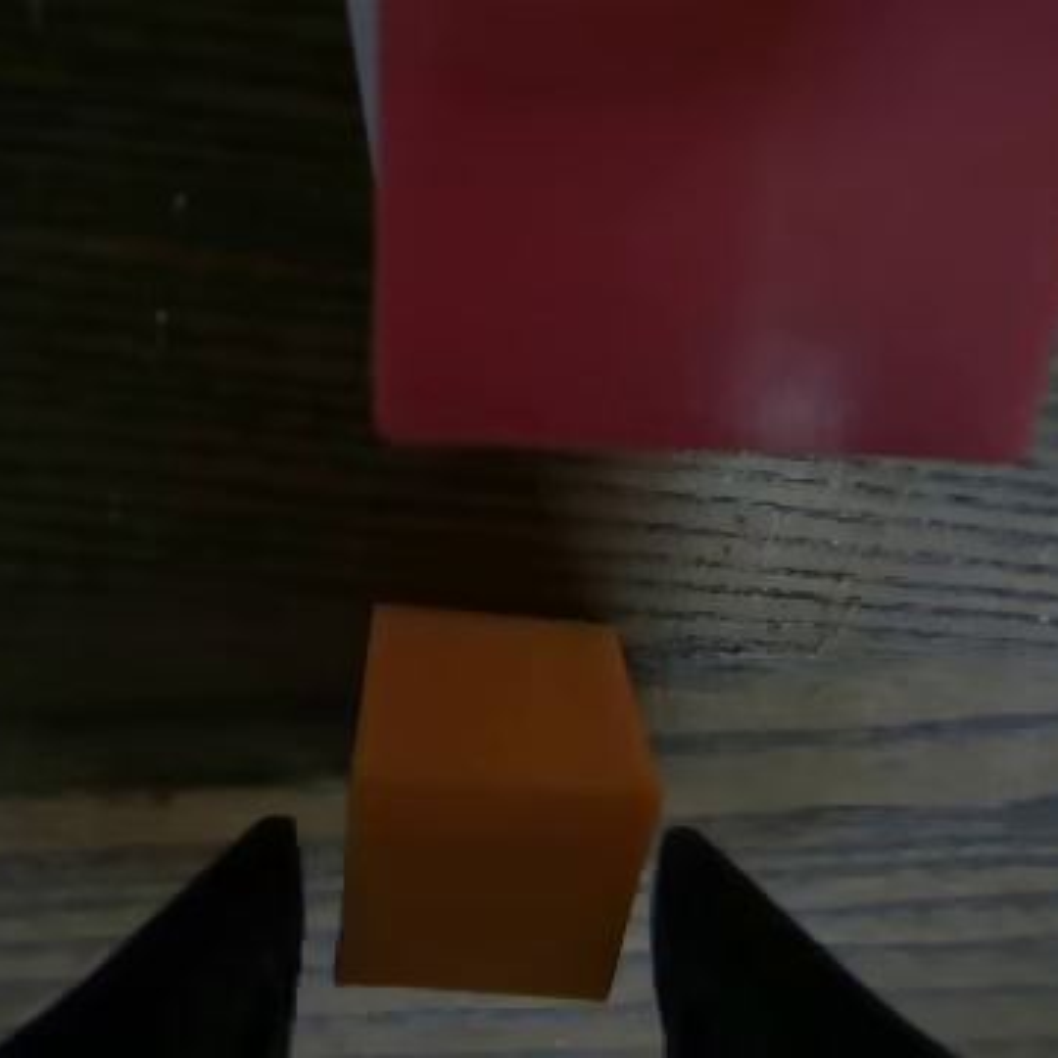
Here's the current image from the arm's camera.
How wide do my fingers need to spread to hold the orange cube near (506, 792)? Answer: approx. 25 millimetres
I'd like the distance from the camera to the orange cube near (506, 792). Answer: approx. 78 millimetres
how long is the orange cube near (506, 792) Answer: approx. 35 millimetres
